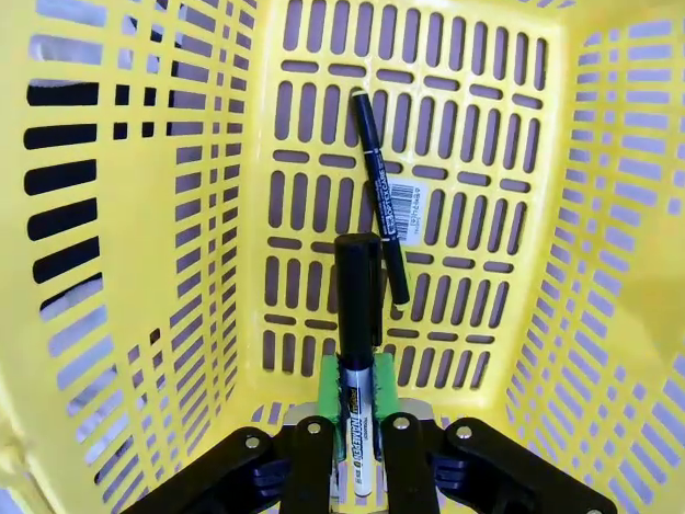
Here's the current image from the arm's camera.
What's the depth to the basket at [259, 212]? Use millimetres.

238 millimetres

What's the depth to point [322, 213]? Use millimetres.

238 millimetres

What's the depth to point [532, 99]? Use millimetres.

213 millimetres

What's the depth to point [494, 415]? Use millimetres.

263 millimetres

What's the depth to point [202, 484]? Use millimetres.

79 millimetres

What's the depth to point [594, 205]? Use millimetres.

186 millimetres

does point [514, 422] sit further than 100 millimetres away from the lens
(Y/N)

Y

